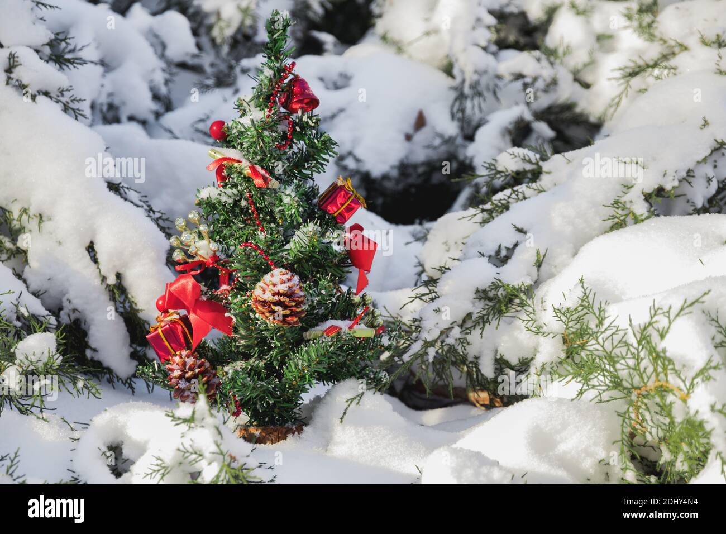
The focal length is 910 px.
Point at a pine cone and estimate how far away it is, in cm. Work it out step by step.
Position in the image: (280, 298)
Edge pixels: (269, 272), (290, 325)
Size in the image = √((290 - 269)² + (325 - 272)²) = 57 px
Physical size ≈ 5.0 cm
Depth = focal length · physical size / size in the image = 910 · 5.0 / 57 = 79.8 cm
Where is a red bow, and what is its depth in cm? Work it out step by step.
Position in the image: (196, 308)
Edge pixels: (170, 282), (231, 335)
Size in the image = √((231 - 170)² + (335 - 282)²) = 81 px
Physical size ≈ 7.4 cm
Depth = focal length · physical size / size in the image = 910 · 7.4 / 81 = 83.1 cm
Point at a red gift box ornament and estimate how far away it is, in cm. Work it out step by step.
Position in the image: (170, 335)
Edge pixels: (156, 354), (184, 315)
Size in the image = √((184 - 156)² + (354 - 315)²) = 48 px
Physical size ≈ 4.4 cm
Depth = focal length · physical size / size in the image = 910 · 4.4 / 48 = 83.4 cm
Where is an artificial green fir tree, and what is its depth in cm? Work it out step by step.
Position in the image: (278, 253)
Edge pixels: (272, 14), (290, 424)
Size in the image = √((290 - 272)² + (424 - 14)²) = 410 px
Physical size ≈ 37.0 cm
Depth = focal length · physical size / size in the image = 910 · 37.0 / 410 = 82.1 cm
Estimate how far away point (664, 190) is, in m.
0.909
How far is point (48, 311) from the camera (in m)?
0.915
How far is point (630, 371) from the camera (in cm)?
72.1
